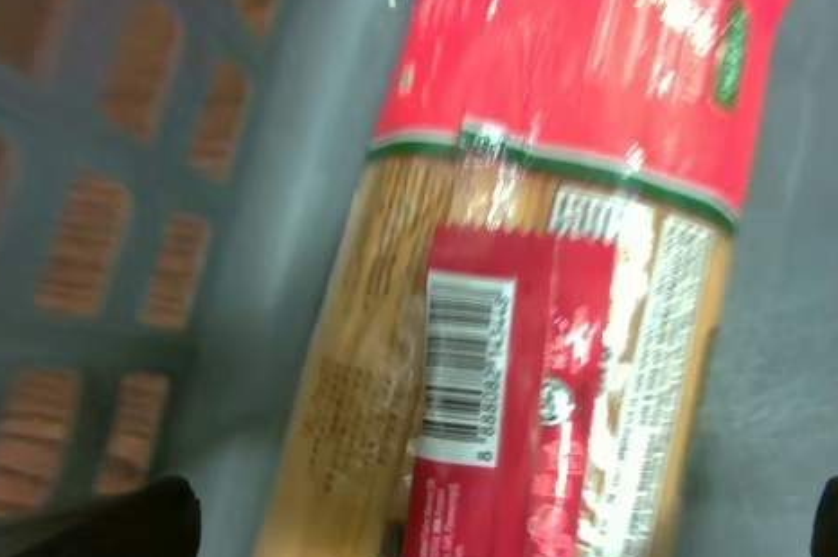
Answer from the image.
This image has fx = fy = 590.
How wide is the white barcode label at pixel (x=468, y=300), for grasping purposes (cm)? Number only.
1.4
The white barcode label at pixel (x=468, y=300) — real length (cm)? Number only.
3.3
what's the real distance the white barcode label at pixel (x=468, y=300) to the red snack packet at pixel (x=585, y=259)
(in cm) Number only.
2.2
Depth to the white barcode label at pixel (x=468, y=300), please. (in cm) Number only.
10.6
